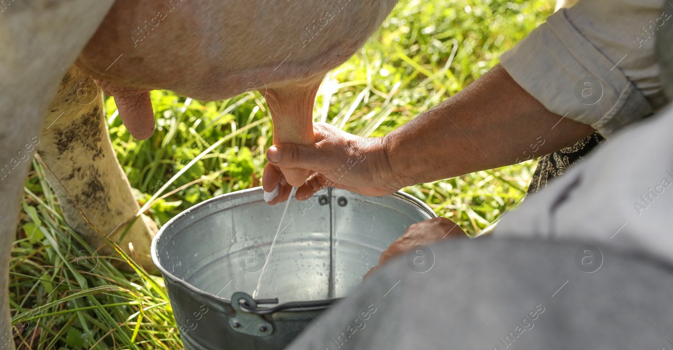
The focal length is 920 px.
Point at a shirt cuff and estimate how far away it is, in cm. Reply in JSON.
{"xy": [574, 78], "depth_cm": 88.8}
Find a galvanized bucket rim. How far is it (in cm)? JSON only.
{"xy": [217, 198], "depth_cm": 106.2}
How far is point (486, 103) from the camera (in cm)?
97.7
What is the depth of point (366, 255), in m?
1.146
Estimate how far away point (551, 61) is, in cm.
90.8
